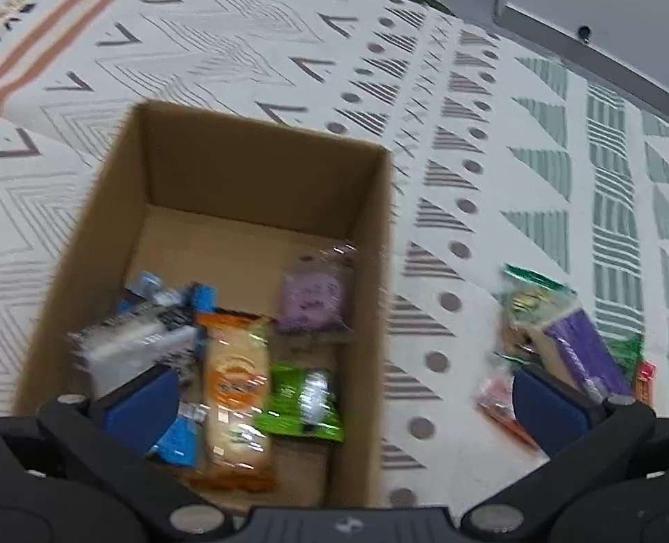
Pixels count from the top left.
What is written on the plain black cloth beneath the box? The cloth is white and patterned, not plain black.
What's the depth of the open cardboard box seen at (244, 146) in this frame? 29.6 centimetres
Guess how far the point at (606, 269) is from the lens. 42.4 centimetres
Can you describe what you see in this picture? A gripper with two dark fingers is held over an open cardboard box containing several wrapped snacks, with a few more packets lying to the right on a white patterned cloth.
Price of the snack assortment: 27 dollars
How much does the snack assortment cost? 27 dollars
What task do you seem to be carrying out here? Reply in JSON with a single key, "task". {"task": "moving small wrapped snacks between the pile on the cloth and the cardboard box"}
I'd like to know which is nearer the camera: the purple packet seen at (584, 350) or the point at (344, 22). the purple packet seen at (584, 350)
